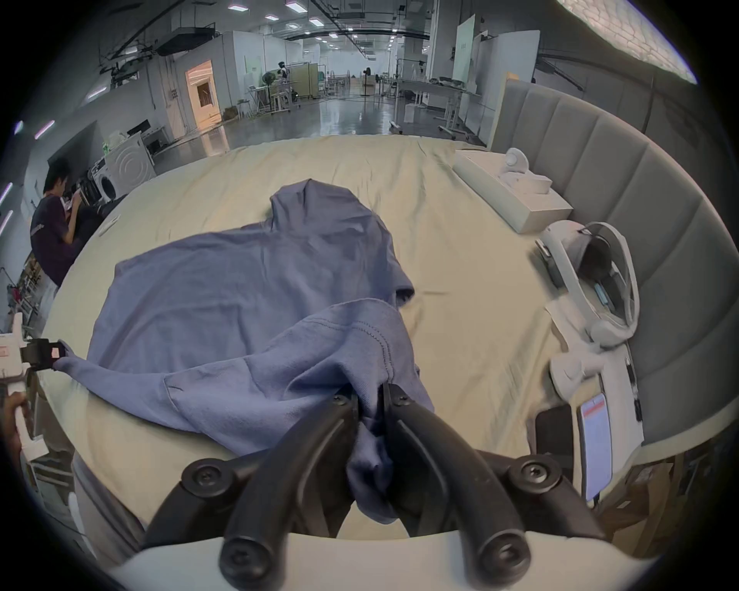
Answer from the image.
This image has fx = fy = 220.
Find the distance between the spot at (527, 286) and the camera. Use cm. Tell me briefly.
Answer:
30.4 cm or so.
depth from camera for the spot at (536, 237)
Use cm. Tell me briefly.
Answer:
Maybe 37.9 cm.
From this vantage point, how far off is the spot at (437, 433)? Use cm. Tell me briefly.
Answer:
About 6.4 cm.
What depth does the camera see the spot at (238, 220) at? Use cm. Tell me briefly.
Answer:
About 38.0 cm from the camera.
